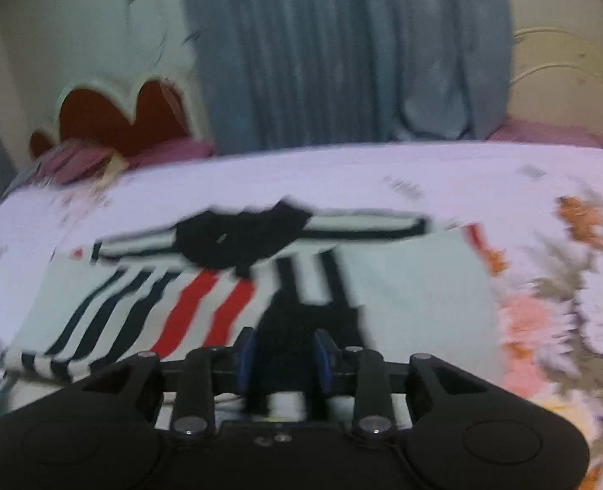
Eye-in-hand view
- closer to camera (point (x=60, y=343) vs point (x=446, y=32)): Point (x=60, y=343).
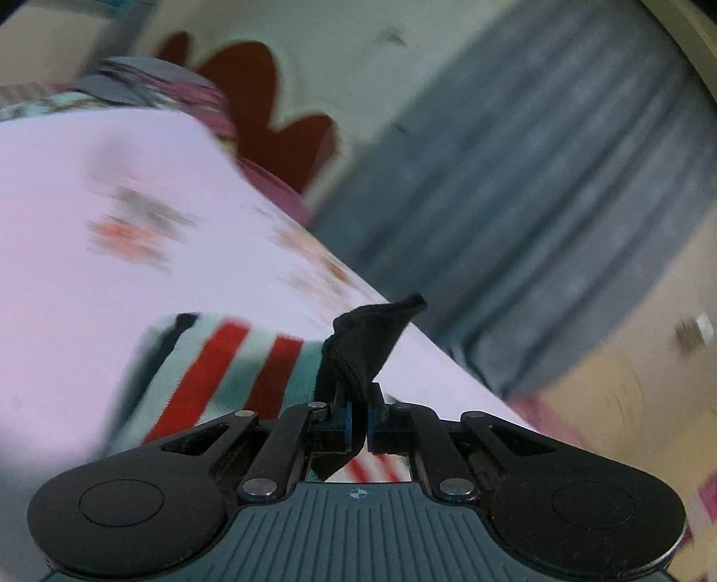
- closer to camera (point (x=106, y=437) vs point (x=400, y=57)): Point (x=106, y=437).
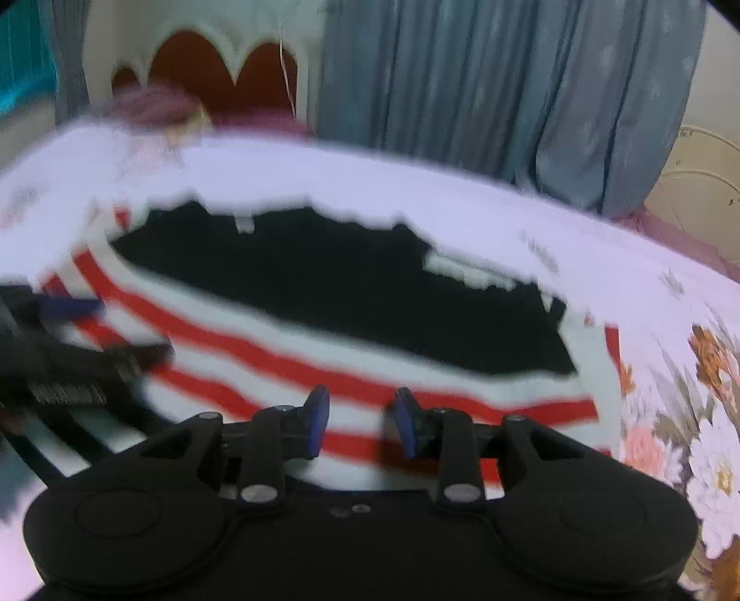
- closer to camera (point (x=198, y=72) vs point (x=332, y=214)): Point (x=332, y=214).
